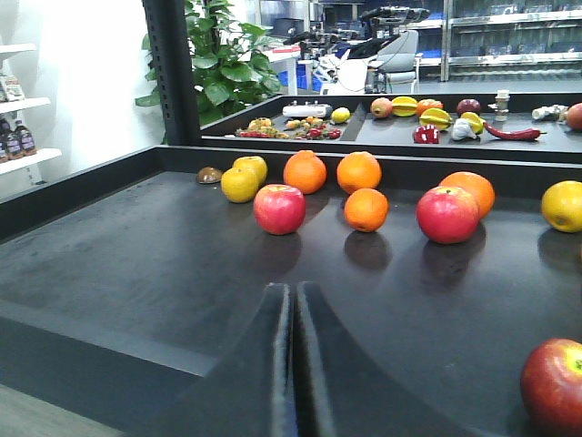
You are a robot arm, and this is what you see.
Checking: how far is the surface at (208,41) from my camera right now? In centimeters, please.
Roughly 266 centimeters.
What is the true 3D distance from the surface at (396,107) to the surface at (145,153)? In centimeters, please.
Roughly 93 centimeters.
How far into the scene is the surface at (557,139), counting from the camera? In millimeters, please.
Roughly 1251 millimeters.
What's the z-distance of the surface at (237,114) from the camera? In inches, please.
Roughly 63 inches.
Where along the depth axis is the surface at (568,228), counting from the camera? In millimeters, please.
Roughly 733 millimeters.
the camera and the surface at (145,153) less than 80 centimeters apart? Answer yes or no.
No.
